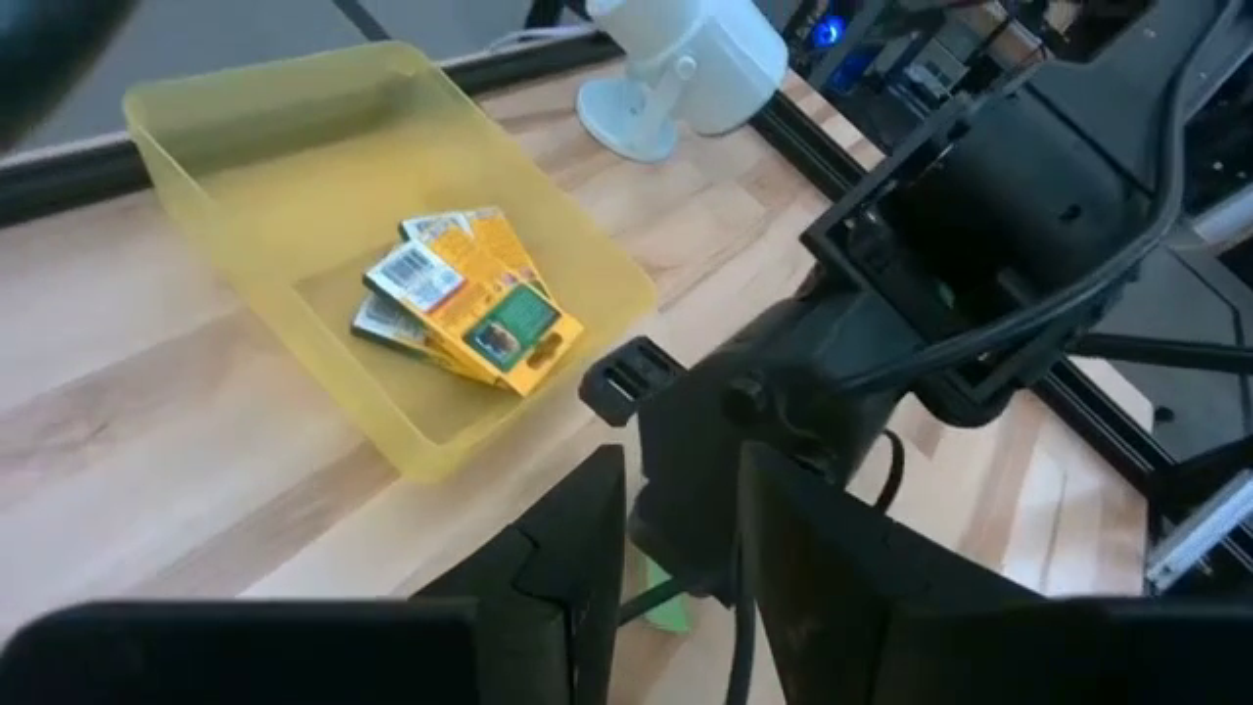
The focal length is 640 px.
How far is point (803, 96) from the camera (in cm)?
80.8
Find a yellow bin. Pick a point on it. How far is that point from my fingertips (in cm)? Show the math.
Where the fingertips would meet: at (689, 470), depth ~ 11.0 cm
Yellow bin: at (302, 149), depth ~ 42.3 cm
Ahead = object depth - fingertip depth = 42.3 - 11.0 = 31.3 cm
Right of the fingertips ~ -23.1 cm
Down from the fingertips ~ -16.0 cm
Distance = sqrt(ahead**2 + right**2 + down**2) = sqrt(31.3**2 + (-23.1)**2 + (-16.0)**2) = 42.1 cm
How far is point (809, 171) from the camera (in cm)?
71.0
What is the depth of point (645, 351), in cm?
34.1
